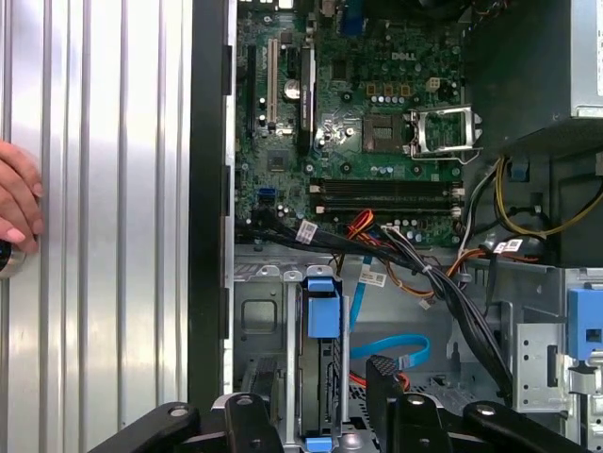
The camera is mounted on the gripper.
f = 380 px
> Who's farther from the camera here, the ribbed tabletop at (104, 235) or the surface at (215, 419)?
ribbed tabletop at (104, 235)
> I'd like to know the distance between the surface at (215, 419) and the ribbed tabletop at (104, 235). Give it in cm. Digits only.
34.4
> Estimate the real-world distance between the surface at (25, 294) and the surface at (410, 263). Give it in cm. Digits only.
39.2
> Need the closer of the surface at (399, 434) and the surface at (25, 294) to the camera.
surface at (399, 434)
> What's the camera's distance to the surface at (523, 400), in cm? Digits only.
25.1
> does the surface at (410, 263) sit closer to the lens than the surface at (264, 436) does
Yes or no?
no
